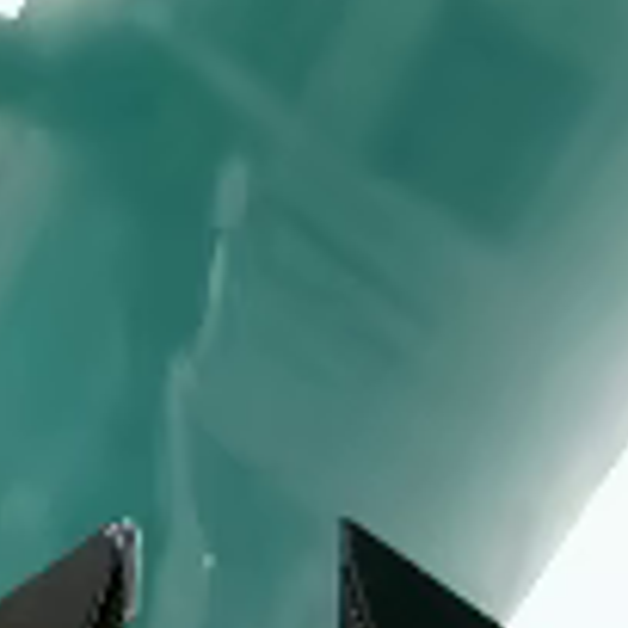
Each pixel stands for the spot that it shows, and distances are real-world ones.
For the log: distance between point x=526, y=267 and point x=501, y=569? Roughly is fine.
roughly 8 cm
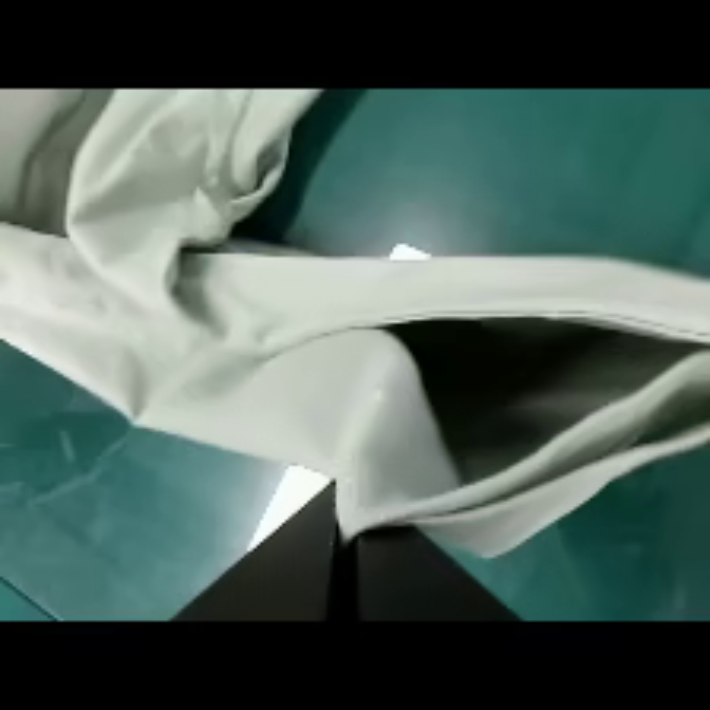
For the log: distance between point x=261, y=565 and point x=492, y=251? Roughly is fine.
roughly 27 cm
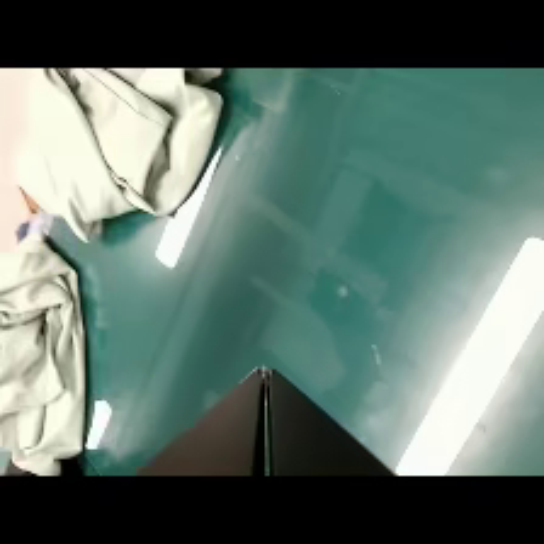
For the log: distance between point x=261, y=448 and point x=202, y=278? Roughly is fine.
roughly 44 cm
